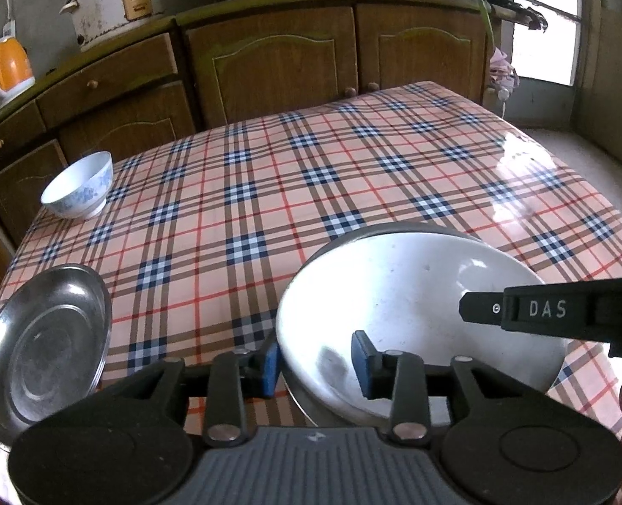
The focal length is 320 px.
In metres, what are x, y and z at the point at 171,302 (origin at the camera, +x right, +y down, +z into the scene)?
(-0.127, 0.044, 0.264)

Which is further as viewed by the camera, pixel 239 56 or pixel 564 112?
pixel 564 112

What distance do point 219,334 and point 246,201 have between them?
0.17 metres

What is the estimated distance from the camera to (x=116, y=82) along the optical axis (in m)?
0.52

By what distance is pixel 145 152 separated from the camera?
515 millimetres

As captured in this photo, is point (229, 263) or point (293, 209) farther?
point (293, 209)

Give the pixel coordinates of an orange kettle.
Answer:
(7,66)

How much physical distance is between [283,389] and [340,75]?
676 millimetres

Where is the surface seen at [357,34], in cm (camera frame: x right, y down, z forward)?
(10.1, -49.3, 58.2)

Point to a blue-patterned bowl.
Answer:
(79, 185)

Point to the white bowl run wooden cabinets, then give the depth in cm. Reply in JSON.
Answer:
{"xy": [277, 58], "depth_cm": 59.5}

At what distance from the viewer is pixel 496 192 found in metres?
0.33

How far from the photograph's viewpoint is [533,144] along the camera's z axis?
0.40m

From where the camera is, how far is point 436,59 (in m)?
0.64

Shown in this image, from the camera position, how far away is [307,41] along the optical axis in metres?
0.58

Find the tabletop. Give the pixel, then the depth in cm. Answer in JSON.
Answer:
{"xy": [362, 156], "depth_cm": 40.6}

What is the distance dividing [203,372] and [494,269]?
0.560 ft

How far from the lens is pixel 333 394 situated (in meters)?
0.11

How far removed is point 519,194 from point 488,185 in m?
0.04

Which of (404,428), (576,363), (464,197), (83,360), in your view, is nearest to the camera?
(404,428)

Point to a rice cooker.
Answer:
[108, 8]

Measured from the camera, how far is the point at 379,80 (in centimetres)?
66.4
